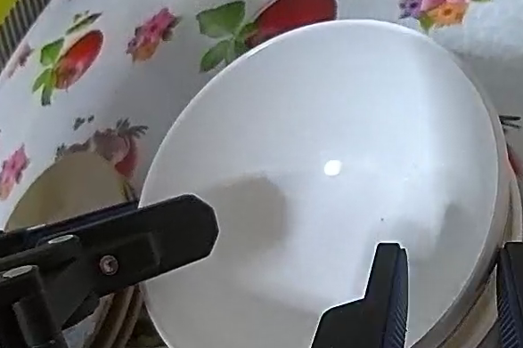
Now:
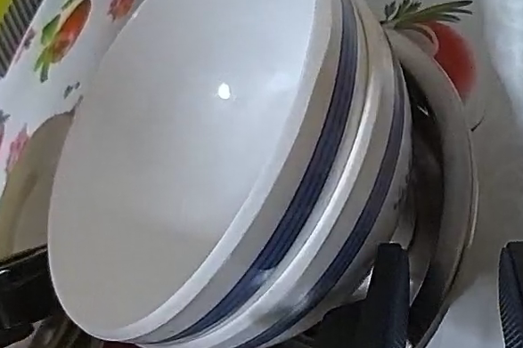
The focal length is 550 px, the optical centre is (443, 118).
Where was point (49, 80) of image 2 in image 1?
[53, 105]
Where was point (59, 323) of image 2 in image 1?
out of view
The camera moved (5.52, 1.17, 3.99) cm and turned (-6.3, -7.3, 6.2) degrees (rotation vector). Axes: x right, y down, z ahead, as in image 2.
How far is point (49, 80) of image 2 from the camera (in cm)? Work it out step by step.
Match in image 1: (53, 105)
Lens distortion: too large to triangulate
Depth ~ 39.1 cm
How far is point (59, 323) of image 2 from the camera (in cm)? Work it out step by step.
Match in image 1: out of view, so can't triangulate
Depth ~ 20.9 cm
